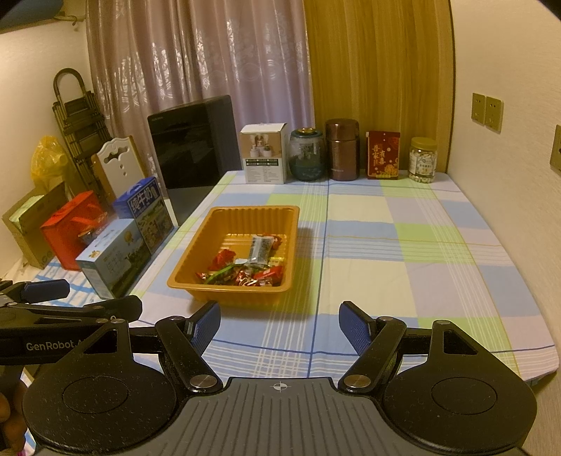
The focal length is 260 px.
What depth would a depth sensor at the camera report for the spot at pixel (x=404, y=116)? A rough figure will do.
748 mm.
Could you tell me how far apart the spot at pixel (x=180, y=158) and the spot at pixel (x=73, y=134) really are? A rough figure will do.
My estimate is 1414 mm.
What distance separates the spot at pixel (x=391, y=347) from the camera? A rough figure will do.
About 70 mm from the camera.
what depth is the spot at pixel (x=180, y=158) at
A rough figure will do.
Estimated at 1072 mm.
